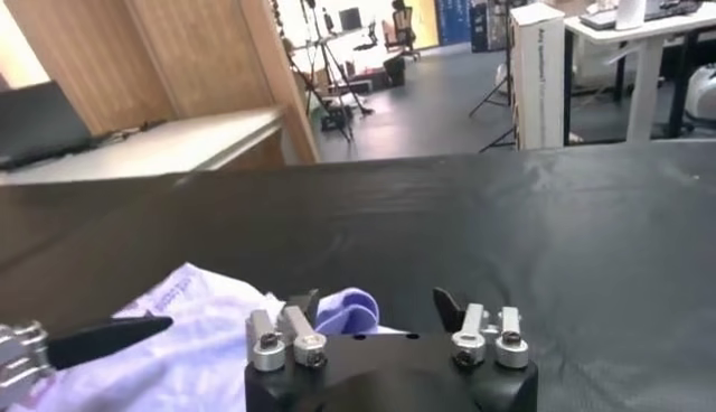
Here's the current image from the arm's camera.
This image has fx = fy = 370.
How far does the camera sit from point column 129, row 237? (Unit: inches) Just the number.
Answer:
23.2
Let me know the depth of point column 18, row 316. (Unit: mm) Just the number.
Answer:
458
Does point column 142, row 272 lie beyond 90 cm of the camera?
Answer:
no
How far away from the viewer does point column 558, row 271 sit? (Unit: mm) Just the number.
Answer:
317
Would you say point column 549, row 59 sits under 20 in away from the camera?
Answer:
no
